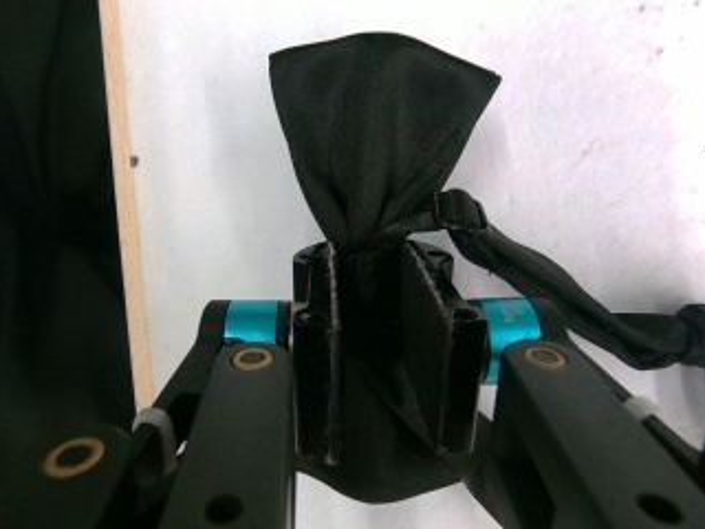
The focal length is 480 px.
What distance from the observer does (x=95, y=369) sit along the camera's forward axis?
0.276 meters

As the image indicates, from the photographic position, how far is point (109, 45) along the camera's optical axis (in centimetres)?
13.9

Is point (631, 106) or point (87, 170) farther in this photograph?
point (87, 170)

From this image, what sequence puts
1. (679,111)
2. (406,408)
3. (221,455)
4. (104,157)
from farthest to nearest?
(104,157) > (679,111) > (406,408) > (221,455)

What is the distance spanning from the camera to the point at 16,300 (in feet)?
0.890

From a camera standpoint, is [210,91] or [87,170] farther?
[87,170]

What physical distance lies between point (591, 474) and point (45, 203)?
0.339 meters

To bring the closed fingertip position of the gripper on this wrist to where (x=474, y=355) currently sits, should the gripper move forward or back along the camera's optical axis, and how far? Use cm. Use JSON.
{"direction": "back", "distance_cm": 3.5}

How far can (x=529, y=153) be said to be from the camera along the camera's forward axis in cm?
12.8

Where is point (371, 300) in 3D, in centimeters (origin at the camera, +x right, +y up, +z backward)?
(0.4, -0.8, -10.2)

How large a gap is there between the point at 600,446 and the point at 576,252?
81 millimetres

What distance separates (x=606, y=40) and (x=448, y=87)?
5.8 centimetres

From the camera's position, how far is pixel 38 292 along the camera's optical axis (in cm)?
28.0

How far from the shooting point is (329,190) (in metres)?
0.101

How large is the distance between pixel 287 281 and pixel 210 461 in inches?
3.29

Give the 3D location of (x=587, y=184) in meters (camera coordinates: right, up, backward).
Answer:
(0.060, 0.021, -0.126)

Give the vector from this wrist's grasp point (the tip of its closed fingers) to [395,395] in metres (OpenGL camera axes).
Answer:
(0.007, -0.019, 0.018)

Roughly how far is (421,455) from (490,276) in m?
0.041

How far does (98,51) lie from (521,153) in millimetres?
267

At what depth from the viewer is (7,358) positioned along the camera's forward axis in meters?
0.260

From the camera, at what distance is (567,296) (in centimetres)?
9.4

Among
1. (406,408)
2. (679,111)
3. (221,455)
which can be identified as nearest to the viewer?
(221,455)

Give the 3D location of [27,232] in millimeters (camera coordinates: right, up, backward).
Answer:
(-206, 20, -288)

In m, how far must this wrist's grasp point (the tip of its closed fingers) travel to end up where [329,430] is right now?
0.037

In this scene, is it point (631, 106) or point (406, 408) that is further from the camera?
point (631, 106)

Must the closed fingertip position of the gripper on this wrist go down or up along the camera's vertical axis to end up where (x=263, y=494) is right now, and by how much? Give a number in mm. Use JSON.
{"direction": "down", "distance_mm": 17}

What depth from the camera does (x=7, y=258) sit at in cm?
27.6
